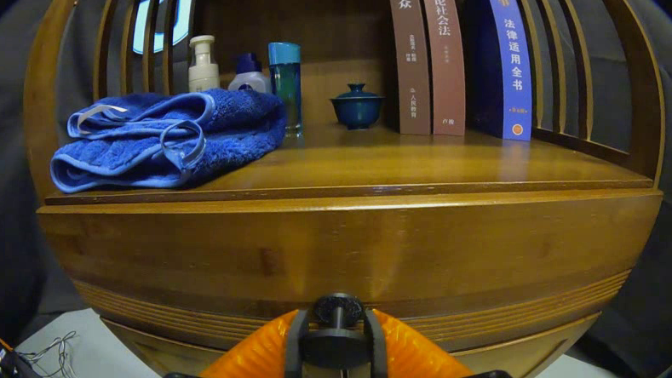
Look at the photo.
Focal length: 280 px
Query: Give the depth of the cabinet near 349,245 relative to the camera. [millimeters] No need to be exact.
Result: Around 122 mm
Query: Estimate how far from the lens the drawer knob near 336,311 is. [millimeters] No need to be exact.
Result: Around 125 mm
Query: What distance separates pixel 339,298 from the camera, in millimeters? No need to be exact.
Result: Around 127 mm
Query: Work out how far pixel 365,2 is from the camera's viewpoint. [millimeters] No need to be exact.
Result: Around 377 mm
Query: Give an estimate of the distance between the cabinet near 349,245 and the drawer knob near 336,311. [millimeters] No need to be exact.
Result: Around 40 mm
